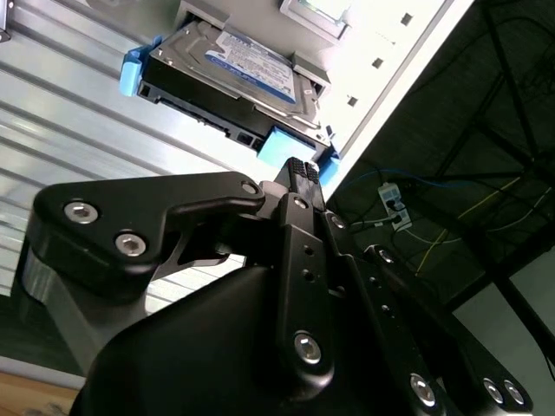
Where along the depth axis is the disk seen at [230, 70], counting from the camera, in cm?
19.1 cm
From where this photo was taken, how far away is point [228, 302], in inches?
3.0 in
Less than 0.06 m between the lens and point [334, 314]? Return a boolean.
false
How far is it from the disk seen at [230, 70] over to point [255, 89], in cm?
1.9 cm
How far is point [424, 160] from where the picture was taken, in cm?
128.0 cm
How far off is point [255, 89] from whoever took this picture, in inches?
7.4 in
